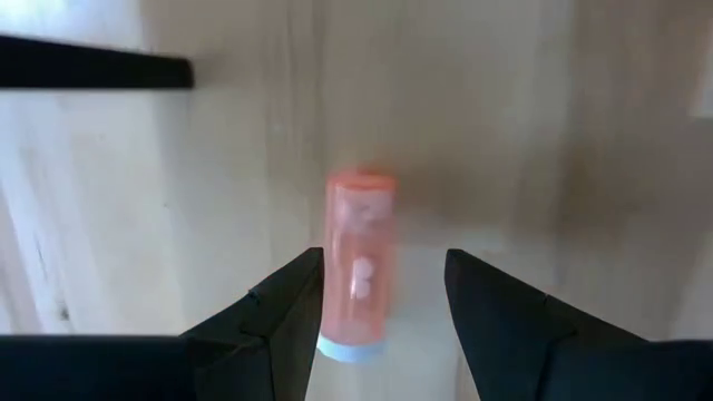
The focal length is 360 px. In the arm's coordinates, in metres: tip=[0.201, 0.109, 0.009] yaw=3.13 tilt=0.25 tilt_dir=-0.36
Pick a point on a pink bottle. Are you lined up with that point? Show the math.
Pink bottle: at (359, 264)
Where the gripper would land: (402, 237)
Offset right in the image ≈ -0.014 m
Offset up in the image ≈ -0.007 m
Image right, in the arm's axes = (cos(yaw), sin(yaw)) = (cos(3.13), sin(3.13)) = (-1.000, 0.012)
Image up, in the arm's axes = (-sin(yaw), cos(yaw)) = (-0.012, -1.000)
Move = offset right · image right + offset up · image up = -0.014 · (-1.000, 0.012) + (-0.007) · (-0.012, -1.000) = (0.014, 0.007) m
Target = tip + move = (0.201, 0.109) + (0.014, 0.007) = (0.215, 0.116) m
Length of the move = √(0.014² + 0.007²) = 0.016 m
Lined up (within 0.02 m)? 0.016 < 0.02, so yes
